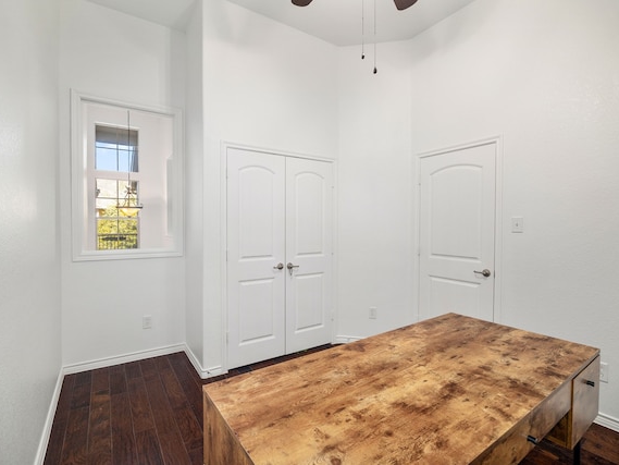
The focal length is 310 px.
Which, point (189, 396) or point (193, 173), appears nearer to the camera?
point (189, 396)

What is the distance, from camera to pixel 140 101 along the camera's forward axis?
302 cm

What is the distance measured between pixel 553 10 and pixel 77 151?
4.01 meters

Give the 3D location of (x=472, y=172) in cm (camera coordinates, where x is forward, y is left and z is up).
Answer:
(279, -147, 54)

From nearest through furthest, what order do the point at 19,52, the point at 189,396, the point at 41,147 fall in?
the point at 19,52 → the point at 41,147 → the point at 189,396

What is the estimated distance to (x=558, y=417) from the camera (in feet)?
3.93

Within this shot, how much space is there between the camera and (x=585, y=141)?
7.03 ft

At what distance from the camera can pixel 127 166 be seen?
339cm

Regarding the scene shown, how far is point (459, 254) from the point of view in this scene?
114 inches

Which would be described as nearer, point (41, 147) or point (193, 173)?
point (41, 147)

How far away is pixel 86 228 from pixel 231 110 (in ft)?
5.74

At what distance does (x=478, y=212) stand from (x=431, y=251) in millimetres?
584

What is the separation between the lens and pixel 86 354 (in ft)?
9.23

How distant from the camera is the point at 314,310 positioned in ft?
11.1

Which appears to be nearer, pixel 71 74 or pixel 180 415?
pixel 180 415

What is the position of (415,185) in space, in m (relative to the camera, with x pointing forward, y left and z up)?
(3.24, -1.11, 0.49)

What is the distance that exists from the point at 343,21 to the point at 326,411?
11.1 ft

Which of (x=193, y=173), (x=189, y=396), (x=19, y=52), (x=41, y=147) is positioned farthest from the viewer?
(x=193, y=173)

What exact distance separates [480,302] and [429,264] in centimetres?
58

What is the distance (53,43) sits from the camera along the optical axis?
2461 mm

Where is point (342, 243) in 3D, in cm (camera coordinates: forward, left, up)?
(352, -37, -12)

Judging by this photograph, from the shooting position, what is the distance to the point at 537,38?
2361mm

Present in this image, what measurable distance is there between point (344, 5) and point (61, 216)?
124 inches
